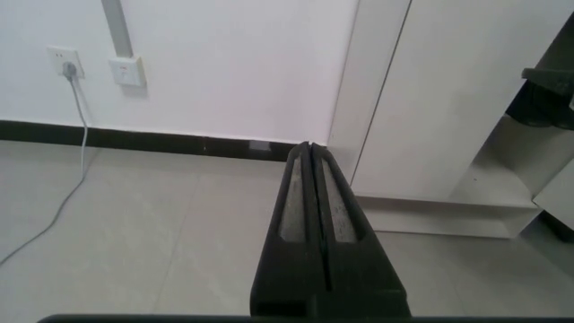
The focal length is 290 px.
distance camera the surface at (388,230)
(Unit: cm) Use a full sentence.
In this image, the depth of the surface at (388,230) is roughly 85.2 cm.
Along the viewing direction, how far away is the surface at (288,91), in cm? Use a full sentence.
The distance from the camera to the surface at (288,91) is 87.0 cm.
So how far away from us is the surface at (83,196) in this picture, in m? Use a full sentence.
The camera sees the surface at (83,196) at a depth of 0.829 m.
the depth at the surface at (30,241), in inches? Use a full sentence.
From the lens, the surface at (30,241) is about 28.3 in away.
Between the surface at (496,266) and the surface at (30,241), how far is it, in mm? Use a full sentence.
Measured in 3D, the distance from the surface at (30,241) to the surface at (496,266) is 1239 mm.
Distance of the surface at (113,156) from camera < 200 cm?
yes
